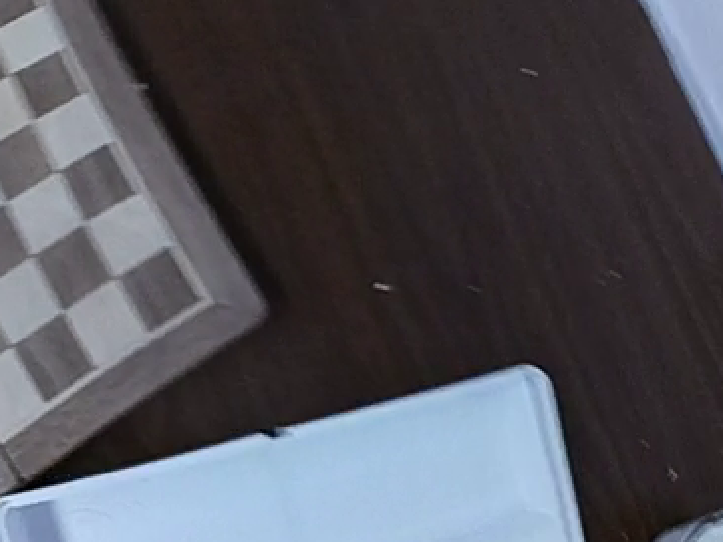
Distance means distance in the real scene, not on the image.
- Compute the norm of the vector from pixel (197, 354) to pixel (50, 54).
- Around 6.8 inches
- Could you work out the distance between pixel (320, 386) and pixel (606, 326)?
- Around 7.2 inches
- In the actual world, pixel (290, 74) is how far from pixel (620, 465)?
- Around 12.0 inches
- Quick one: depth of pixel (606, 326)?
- Around 15.6 inches
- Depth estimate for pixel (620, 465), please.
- Around 14.9 inches
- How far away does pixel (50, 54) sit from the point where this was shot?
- Around 12.4 inches
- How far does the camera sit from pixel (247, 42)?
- Around 14.6 inches
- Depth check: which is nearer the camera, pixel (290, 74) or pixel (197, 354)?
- Pixel (197, 354)
